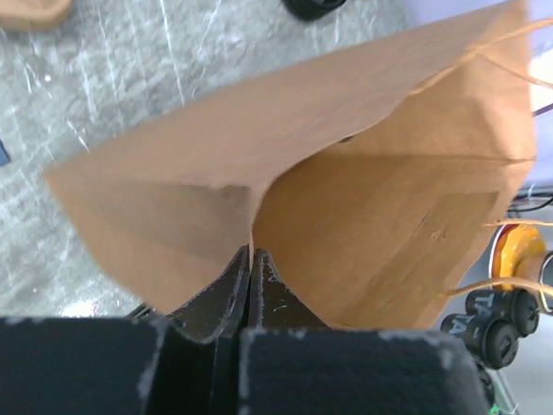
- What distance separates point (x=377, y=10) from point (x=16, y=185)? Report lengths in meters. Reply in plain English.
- The 3D distance between point (x=377, y=10) and point (x=16, y=185) comes to 0.607 m.
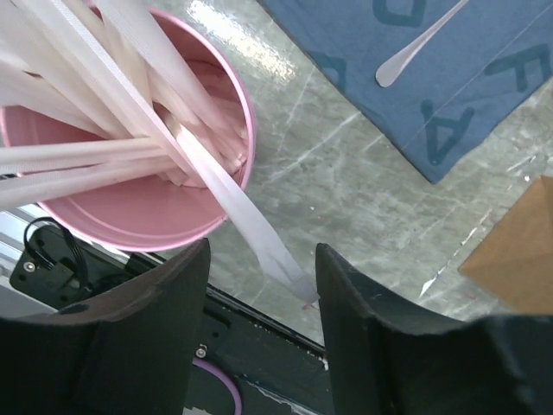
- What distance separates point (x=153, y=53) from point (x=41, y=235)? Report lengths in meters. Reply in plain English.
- The 3D distance between point (x=153, y=53) and point (x=41, y=235) comes to 0.253 m.
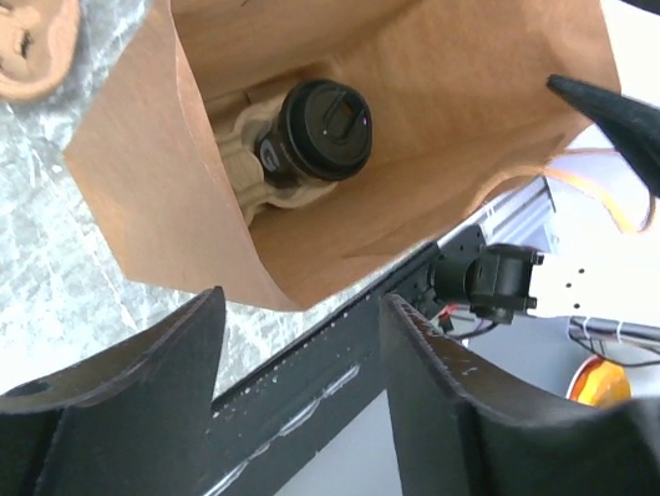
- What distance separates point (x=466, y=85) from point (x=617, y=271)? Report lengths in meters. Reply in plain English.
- The 3D distance between point (x=466, y=85) and point (x=617, y=271) comes to 0.246 m.
